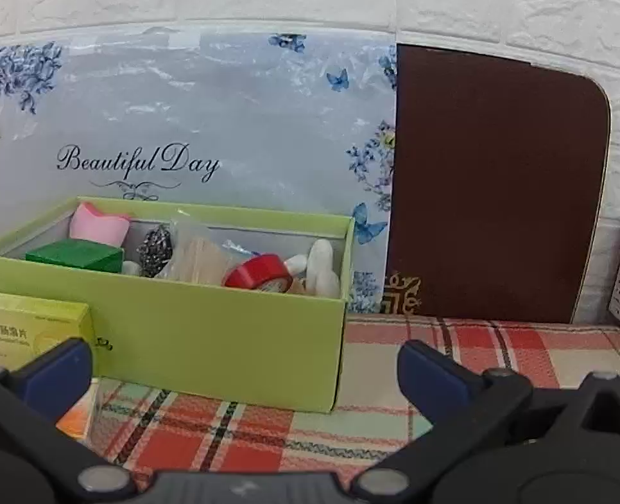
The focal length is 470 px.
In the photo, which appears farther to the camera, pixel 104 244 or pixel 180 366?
pixel 104 244

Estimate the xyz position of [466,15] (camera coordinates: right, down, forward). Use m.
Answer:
(0.150, -0.210, 0.382)

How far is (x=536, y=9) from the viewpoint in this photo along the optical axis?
14.63 inches

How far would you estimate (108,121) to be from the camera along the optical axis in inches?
16.38

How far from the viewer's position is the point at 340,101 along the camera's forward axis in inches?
15.59

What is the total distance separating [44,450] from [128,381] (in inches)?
11.38

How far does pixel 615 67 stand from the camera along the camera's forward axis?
380 millimetres

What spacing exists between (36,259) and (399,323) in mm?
317

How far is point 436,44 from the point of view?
395 mm

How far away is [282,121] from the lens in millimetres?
405

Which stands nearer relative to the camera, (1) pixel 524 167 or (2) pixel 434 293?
(1) pixel 524 167

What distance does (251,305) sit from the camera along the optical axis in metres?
0.28

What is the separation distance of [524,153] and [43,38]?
0.50m

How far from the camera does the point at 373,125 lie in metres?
0.40

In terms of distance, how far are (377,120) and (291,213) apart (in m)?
0.11

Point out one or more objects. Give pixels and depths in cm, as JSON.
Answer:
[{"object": "red tape roll", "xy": [260, 271], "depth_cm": 32.6}, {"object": "green packet", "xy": [74, 255], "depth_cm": 34.7}, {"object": "pink cloth", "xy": [100, 223], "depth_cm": 42.4}, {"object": "metal scrubber", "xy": [156, 247], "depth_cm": 35.4}, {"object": "green box", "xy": [203, 330], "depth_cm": 29.5}, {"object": "yellow carton", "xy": [29, 323], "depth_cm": 28.2}]

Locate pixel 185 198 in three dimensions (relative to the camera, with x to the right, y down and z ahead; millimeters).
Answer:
(-116, -51, 436)
